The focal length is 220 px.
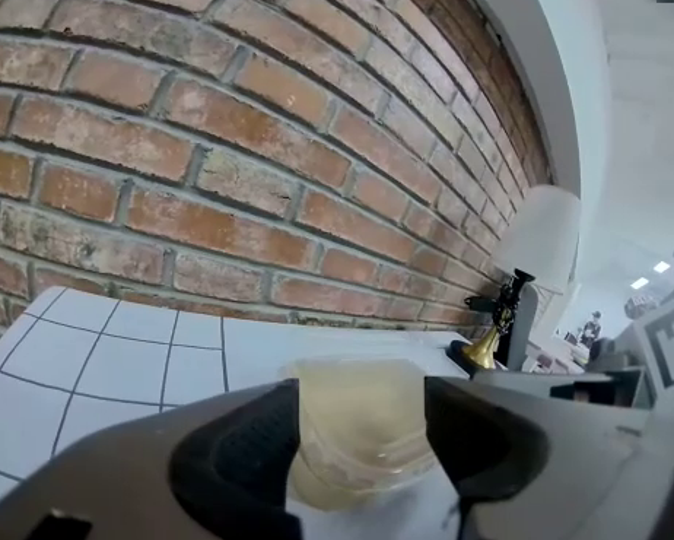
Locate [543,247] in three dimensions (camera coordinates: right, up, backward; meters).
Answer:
(0.339, 0.039, -0.276)

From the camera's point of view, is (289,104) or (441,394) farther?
(289,104)

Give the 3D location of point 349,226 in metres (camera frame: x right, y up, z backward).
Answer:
(0.018, 0.064, -0.320)

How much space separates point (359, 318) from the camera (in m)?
0.405

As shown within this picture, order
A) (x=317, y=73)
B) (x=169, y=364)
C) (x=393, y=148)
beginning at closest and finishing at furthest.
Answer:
(x=169, y=364) → (x=317, y=73) → (x=393, y=148)

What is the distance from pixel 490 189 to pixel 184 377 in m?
0.659

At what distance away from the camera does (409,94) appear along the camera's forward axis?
0.896ft

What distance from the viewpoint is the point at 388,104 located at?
268 mm

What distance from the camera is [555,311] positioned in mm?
1694

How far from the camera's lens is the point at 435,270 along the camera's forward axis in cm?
46.2

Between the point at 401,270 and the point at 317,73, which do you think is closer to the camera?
the point at 317,73

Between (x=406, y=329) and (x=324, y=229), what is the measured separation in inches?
12.85

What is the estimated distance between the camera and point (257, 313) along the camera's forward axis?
305 mm

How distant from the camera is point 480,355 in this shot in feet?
1.193

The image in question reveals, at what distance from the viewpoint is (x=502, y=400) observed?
53mm

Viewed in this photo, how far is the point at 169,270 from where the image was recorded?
23.0cm

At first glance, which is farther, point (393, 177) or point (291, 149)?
point (393, 177)

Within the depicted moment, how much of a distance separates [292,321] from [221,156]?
0.805 ft

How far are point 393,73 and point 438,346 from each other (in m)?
0.501

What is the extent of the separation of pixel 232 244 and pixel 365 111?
24.5 cm

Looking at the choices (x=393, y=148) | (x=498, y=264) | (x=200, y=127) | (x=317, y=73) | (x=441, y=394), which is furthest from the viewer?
(x=498, y=264)

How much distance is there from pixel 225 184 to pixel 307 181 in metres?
0.097

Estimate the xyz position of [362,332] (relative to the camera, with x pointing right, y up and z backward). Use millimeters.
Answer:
(43, -107, -370)
